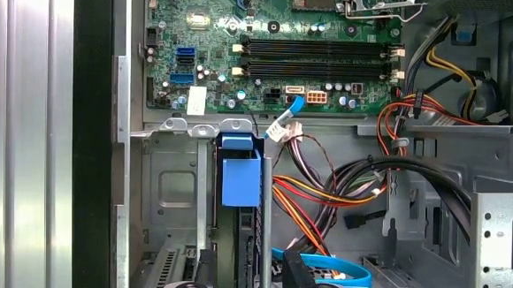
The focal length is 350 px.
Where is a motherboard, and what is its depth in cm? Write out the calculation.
Location: (248, 24)
Edges: (146, 12), (381, 13)
Span in the image = sqrt((381 - 146)^2 + (13 - 12)^2) = 235 px
Physical span ≈ 22.3 cm
Distance = focal length * physical span / span in the image = 350 * 22.3 / 235 = 33.2 cm
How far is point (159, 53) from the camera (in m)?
0.325
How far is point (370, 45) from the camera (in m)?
0.329
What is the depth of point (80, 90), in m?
0.170
